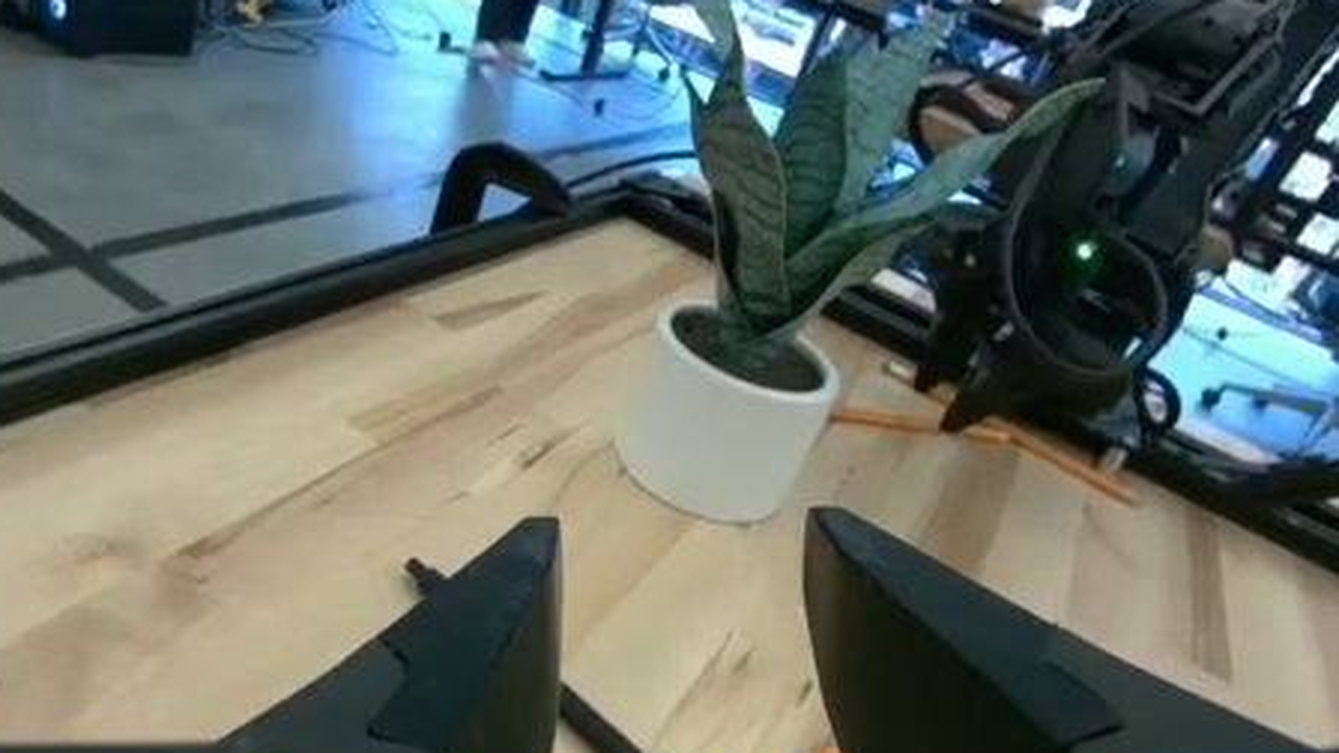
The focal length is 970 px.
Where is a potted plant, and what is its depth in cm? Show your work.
Pixel: (730, 410)
Endpoints: (757, 519), (888, 43)
Size in the image = √((888 − 757)² + (519 − 43)²) = 494 px
Real size ≈ 23.0 cm
Distance from the camera = focal length × real size ÷ size in the image = 970 × 23.0 ÷ 494 = 45.2 cm
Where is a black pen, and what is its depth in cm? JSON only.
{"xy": [590, 724], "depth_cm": 33.8}
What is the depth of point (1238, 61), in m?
0.496
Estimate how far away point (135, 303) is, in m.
2.097
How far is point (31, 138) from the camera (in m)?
2.610
